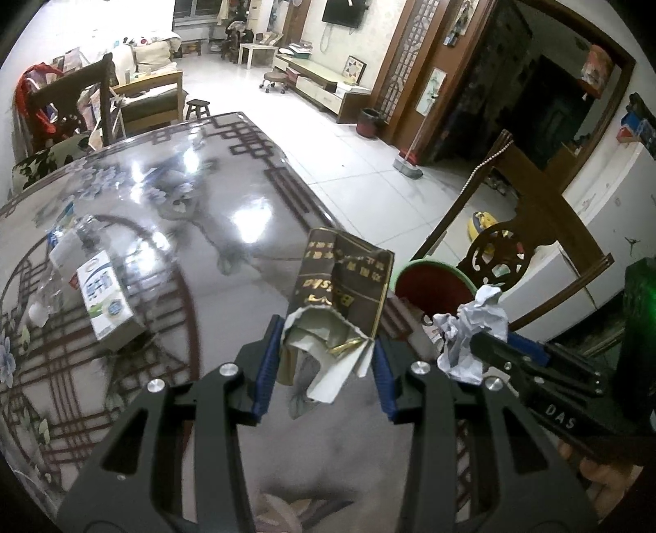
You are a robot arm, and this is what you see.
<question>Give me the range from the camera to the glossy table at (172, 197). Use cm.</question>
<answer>33.8 cm</answer>
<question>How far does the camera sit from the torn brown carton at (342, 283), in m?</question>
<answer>0.107 m</answer>
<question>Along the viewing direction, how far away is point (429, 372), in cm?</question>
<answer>7.2 cm</answer>
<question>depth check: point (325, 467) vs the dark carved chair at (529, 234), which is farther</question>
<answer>the dark carved chair at (529, 234)</answer>
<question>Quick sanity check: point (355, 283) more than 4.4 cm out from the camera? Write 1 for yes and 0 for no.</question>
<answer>1</answer>
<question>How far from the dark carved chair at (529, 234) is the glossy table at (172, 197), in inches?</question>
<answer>29.2 in</answer>
